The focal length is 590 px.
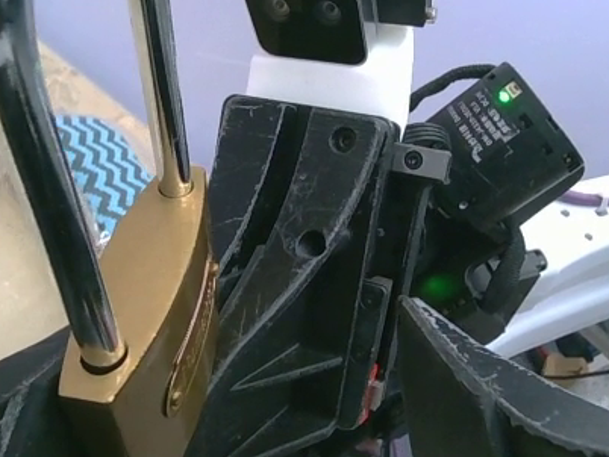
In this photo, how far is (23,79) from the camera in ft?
0.205

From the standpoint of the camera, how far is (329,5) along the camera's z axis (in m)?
0.182

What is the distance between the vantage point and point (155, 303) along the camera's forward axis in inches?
4.04

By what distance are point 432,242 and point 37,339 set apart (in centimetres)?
26.5

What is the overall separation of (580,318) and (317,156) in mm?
316

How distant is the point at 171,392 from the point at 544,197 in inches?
7.63

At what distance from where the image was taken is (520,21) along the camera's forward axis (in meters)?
0.575

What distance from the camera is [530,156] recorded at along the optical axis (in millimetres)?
238

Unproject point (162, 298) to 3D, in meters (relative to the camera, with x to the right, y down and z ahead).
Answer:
(-0.025, 0.012, 0.103)

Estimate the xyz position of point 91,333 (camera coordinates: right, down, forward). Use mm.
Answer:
(-32, 16, 88)

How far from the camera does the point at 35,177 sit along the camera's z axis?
0.224 feet

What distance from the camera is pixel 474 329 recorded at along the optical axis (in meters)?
0.302

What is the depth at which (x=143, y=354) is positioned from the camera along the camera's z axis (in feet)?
0.319

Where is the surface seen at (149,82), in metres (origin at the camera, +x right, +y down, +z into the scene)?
(-0.026, -0.024, 0.096)

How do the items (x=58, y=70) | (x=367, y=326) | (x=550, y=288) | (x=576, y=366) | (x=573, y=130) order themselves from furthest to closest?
(x=576, y=366) > (x=573, y=130) > (x=58, y=70) > (x=550, y=288) > (x=367, y=326)

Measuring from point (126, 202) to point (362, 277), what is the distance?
0.300 metres

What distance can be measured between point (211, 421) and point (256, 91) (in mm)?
116

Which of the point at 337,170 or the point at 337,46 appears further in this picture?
the point at 337,46

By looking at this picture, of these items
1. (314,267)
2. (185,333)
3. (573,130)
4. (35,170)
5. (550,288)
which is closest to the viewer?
(35,170)

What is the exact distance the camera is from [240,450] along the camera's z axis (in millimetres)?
163

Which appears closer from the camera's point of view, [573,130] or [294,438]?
[294,438]

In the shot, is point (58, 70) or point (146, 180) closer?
point (146, 180)

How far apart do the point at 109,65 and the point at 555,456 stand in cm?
65.9
